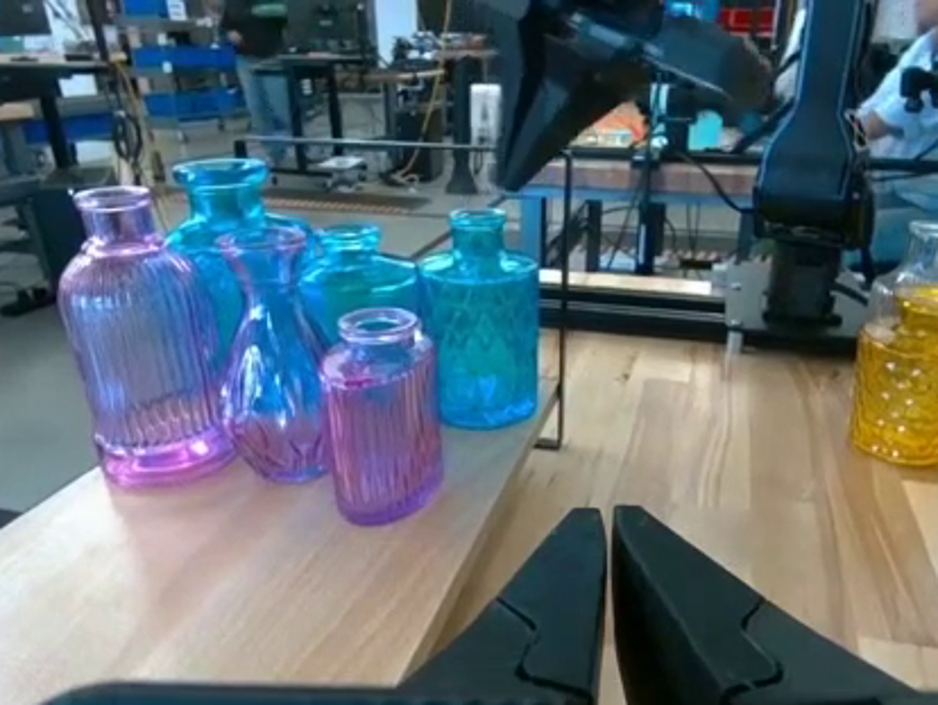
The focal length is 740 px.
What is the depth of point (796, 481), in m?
0.43
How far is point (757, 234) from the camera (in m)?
0.60
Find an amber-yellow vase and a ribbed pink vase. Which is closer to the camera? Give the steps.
Amber-yellow vase: at (921, 354), depth ≈ 42.9 cm
Ribbed pink vase: at (377, 370), depth ≈ 29.0 cm
Compare the depths: 29.0 < 42.9
Closer to the camera: ribbed pink vase
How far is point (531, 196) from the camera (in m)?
1.70
